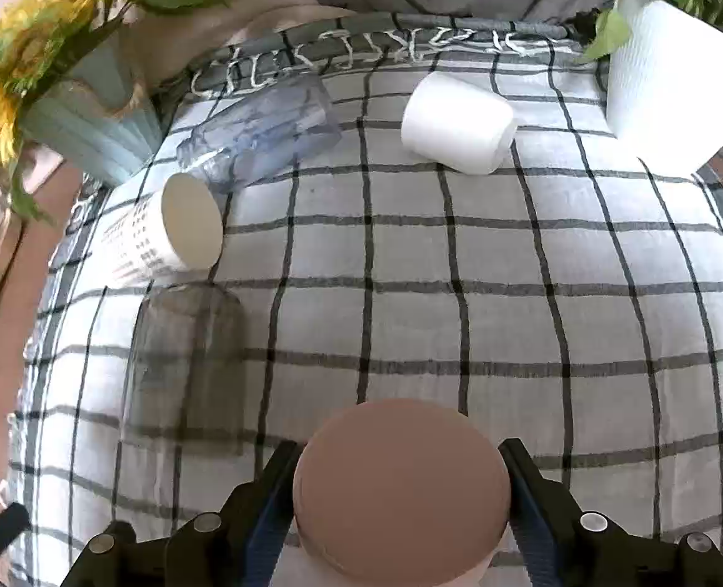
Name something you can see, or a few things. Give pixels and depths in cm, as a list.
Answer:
- pink cup [399, 511]: 8.2 cm
- white plant pot [680, 92]: 18.2 cm

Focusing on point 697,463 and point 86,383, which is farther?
point 86,383

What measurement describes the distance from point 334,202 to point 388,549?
9.64 inches

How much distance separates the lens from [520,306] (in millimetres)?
219

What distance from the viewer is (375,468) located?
90mm

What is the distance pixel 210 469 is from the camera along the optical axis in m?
0.21

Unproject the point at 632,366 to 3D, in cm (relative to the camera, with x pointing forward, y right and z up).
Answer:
(18.7, 16.2, -3.9)

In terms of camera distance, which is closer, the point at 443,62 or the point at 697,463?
the point at 697,463

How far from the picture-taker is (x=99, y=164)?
1.104ft

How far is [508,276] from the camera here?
23.0cm

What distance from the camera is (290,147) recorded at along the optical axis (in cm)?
29.6

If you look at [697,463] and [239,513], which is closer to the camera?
[239,513]

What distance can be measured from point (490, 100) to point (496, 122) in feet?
0.06

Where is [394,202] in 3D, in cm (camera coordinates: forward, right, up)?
(27.3, 2.3, 6.7)

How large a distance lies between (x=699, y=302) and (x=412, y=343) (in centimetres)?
20.9

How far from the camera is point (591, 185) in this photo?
254mm

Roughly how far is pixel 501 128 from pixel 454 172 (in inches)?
2.27

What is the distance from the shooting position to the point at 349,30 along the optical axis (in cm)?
35.6
